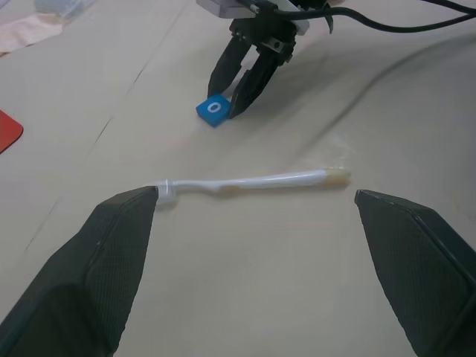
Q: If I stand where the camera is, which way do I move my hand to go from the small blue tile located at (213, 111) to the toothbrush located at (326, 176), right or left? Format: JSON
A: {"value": "right"}
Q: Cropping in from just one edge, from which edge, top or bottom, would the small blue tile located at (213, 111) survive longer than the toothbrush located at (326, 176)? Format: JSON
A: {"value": "bottom"}
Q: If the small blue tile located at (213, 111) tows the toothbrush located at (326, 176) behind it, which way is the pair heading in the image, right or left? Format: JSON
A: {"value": "left"}
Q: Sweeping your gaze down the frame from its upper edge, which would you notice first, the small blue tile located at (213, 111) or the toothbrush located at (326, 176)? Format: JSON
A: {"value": "the small blue tile"}
